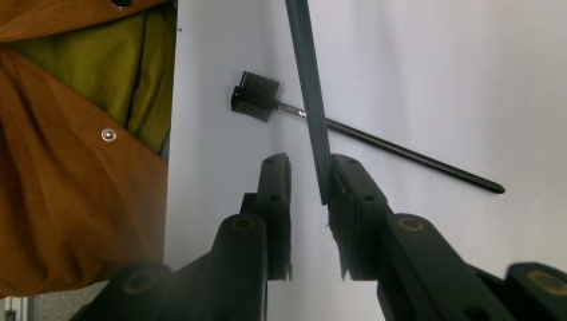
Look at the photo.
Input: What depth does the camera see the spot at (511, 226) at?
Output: ~0.161 m
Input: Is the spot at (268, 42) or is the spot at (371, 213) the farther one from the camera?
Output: The spot at (268, 42)
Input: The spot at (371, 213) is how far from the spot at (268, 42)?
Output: ~0.135 m
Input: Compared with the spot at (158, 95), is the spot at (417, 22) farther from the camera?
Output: No
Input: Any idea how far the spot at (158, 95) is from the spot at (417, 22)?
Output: ~0.203 m
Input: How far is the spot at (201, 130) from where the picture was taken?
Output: ~0.181 m
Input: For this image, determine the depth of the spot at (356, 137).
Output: ~0.167 m
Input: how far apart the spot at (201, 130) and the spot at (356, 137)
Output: ~0.094 m
